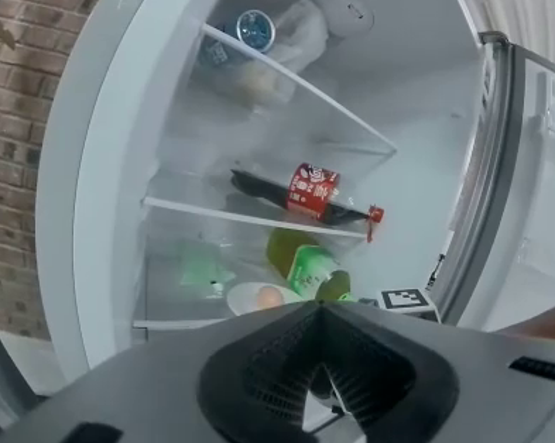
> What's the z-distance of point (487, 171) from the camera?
Roughly 23.3 centimetres from the viewpoint.
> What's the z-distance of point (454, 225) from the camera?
Roughly 28.3 centimetres from the viewpoint.
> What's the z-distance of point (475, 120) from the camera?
Roughly 24.6 centimetres from the viewpoint.
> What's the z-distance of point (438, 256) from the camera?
Roughly 30.4 centimetres from the viewpoint.
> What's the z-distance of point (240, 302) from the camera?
Roughly 37.3 centimetres from the viewpoint.
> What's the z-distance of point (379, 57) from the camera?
Roughly 35.9 centimetres from the viewpoint.
